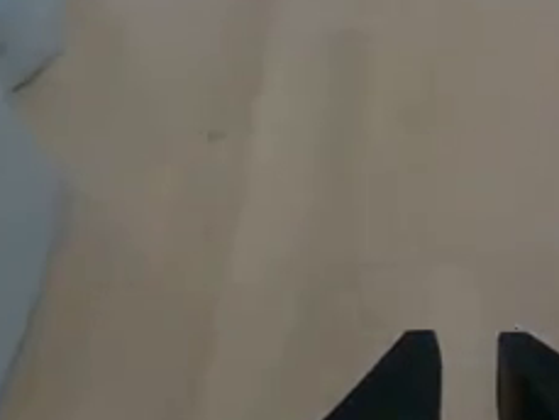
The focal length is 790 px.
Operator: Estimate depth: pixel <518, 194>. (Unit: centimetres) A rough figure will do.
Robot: Estimated at 26 centimetres.
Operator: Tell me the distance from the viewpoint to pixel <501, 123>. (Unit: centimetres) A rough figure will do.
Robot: Depth: 28 centimetres.
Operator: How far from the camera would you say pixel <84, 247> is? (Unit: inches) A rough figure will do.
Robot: Depth: 12 inches.
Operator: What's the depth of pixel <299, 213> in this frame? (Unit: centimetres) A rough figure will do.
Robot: Close to 28 centimetres.
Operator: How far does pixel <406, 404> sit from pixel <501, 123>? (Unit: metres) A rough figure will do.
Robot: approx 0.22 metres
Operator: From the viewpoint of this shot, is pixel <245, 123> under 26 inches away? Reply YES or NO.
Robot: YES
